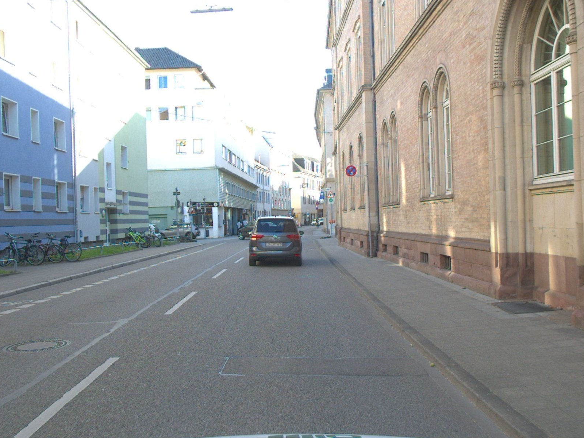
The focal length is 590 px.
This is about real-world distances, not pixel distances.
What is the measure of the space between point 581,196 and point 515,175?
2.74 metres

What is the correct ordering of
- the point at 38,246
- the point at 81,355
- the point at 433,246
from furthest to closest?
the point at 38,246
the point at 433,246
the point at 81,355

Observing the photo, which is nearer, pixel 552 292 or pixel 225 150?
pixel 552 292

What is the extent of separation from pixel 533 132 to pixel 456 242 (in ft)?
10.7

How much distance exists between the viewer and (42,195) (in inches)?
990

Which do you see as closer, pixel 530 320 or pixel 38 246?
pixel 530 320

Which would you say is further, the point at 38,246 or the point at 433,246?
the point at 38,246

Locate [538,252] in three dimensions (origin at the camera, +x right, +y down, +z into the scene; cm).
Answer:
(402, 52, 969)

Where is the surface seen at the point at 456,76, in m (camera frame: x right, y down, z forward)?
(3.40, -2.81, 12.26)

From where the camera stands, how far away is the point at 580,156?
23.6 ft

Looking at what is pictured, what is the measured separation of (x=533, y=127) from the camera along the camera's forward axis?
969 cm

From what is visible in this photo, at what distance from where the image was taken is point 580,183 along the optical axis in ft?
23.7

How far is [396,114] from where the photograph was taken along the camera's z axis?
18149 millimetres

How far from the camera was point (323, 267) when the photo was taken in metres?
18.8

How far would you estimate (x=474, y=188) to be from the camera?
37.2 feet

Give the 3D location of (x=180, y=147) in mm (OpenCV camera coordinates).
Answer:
(-11147, -6787, 58645)

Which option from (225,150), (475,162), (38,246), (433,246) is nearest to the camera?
(475,162)

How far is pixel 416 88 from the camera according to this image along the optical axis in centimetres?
1552

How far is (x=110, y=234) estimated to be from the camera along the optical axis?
35132 mm

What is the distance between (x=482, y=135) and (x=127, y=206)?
30.2 meters

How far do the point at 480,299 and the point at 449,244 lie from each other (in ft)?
10.3

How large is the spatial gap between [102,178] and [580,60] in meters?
29.0

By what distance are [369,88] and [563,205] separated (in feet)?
44.3
